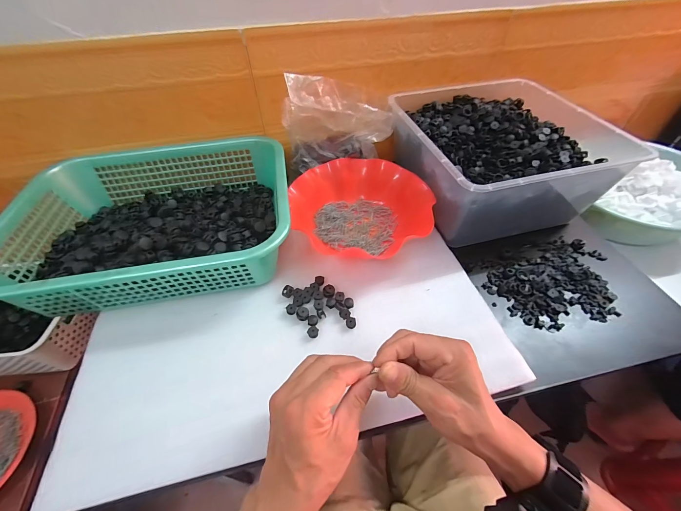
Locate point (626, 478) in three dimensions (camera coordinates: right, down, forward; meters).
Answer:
(0.778, 0.605, 0.803)

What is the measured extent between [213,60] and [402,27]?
1.000ft

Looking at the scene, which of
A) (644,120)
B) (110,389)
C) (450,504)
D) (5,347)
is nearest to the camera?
(110,389)

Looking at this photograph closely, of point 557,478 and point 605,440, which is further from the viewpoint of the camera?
point 605,440

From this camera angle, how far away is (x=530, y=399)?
0.77 metres

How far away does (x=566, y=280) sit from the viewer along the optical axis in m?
0.44

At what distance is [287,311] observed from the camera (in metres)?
0.40

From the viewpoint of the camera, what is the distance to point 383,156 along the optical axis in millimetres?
622

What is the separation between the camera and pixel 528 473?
0.784 feet

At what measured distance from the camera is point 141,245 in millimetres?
375

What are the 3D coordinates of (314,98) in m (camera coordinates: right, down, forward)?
(-0.045, -0.274, 0.514)

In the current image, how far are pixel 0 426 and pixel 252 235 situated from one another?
0.55 metres

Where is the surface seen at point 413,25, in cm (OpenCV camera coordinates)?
(11.8, -37.1, 47.6)

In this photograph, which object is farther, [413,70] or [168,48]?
[413,70]

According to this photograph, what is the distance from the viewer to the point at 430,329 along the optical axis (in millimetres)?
389

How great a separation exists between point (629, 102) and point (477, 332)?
103.9cm

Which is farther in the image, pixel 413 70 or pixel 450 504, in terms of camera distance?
pixel 413 70

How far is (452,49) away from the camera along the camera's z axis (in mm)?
520

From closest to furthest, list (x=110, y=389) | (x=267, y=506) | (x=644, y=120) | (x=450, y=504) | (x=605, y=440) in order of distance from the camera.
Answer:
(x=267, y=506), (x=110, y=389), (x=450, y=504), (x=644, y=120), (x=605, y=440)

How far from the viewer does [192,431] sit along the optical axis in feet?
1.06

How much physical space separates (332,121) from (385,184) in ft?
0.54

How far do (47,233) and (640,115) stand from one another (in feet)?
4.50

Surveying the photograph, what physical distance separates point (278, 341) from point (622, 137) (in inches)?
22.90
